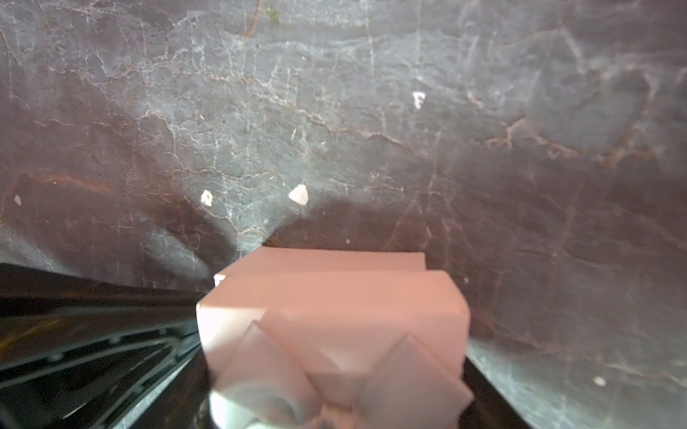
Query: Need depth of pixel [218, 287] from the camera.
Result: Around 8.9 cm.
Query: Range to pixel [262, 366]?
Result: Maybe 7.5 cm.
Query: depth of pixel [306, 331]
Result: Somewhere near 7.6 cm.
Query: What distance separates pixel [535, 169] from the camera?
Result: It's 10.3 cm away.
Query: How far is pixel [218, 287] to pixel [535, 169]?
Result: Just about 11.2 cm.
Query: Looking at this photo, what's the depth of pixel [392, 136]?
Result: About 11.1 cm.
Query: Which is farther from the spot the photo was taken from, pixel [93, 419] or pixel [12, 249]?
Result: Pixel [12, 249], by depth.
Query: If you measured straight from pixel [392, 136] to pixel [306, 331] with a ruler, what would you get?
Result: Close to 7.2 cm.
